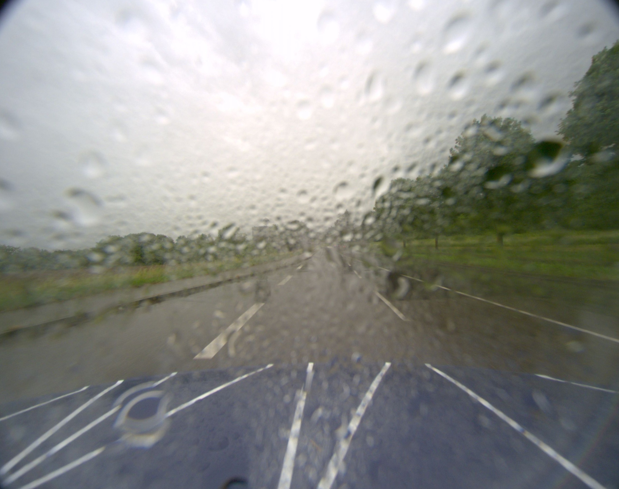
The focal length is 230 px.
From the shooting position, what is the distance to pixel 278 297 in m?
7.28

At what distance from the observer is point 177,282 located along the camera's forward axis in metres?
10.4

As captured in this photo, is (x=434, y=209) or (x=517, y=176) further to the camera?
(x=434, y=209)

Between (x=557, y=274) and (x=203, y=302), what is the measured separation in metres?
13.4

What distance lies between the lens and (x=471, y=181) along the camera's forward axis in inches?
690

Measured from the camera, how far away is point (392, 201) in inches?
1393

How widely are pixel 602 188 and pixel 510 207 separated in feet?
173

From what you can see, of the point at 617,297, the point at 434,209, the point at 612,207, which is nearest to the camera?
the point at 617,297

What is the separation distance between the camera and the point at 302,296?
25.4 ft

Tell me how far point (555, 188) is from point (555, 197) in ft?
2.82

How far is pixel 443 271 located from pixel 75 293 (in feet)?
63.8

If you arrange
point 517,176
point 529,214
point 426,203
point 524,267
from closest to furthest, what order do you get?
point 524,267, point 517,176, point 529,214, point 426,203

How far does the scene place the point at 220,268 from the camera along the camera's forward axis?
1298cm

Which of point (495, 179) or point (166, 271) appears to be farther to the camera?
point (495, 179)

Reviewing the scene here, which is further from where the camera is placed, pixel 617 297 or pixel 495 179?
pixel 495 179

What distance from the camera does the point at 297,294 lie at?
7712 mm

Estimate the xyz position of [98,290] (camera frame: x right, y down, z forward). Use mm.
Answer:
(-7403, 1630, 8043)

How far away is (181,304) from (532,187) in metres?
25.8

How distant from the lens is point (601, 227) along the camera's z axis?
47418mm

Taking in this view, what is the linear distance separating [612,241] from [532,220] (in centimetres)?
1463

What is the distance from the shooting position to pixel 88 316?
577cm

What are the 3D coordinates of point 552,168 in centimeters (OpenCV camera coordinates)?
(1635, -508, 1533)

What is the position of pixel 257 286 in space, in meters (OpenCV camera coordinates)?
(-2.20, 1.79, 9.54)
